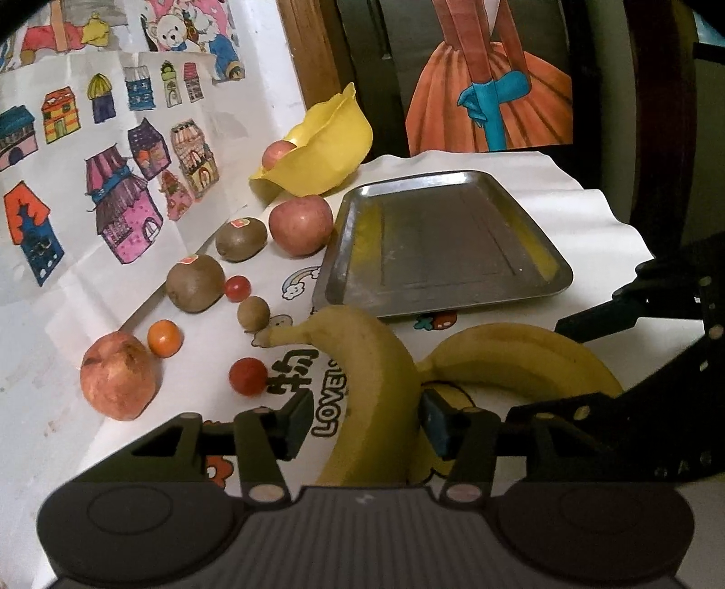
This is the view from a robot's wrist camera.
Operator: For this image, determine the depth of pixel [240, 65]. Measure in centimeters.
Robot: about 44.1 centimeters
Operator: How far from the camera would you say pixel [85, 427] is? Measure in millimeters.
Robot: about 188 millimeters
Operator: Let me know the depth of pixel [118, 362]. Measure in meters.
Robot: about 0.184 meters
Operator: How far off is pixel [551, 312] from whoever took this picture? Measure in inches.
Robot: about 8.3 inches
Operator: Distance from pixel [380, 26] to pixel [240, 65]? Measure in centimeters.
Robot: about 42.2 centimeters
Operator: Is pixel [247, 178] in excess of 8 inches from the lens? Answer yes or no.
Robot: yes
